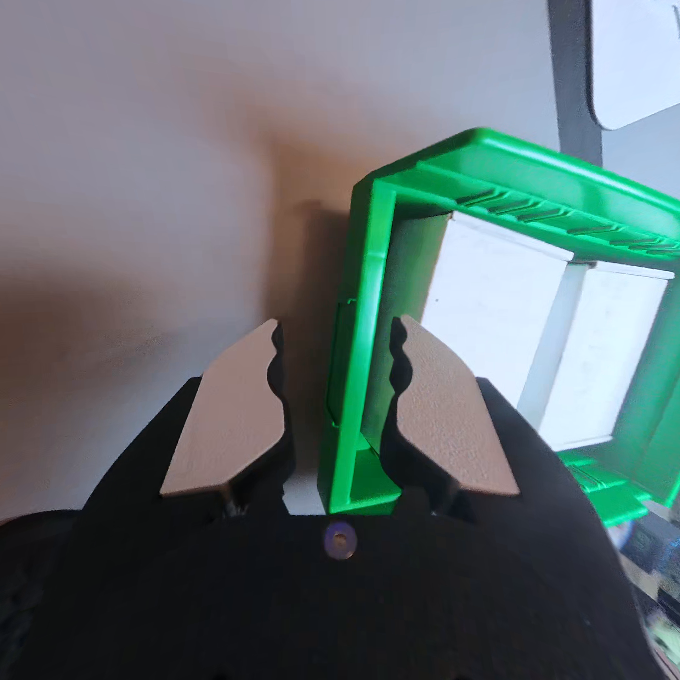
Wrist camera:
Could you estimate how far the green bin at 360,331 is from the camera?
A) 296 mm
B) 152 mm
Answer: B
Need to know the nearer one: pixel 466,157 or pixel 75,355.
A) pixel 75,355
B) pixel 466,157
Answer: B
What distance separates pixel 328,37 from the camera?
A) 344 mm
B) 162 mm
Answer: B
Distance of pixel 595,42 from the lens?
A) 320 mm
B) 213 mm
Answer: B
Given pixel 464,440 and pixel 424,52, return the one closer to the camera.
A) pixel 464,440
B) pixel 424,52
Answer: A
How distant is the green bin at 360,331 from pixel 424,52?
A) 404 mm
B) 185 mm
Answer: B
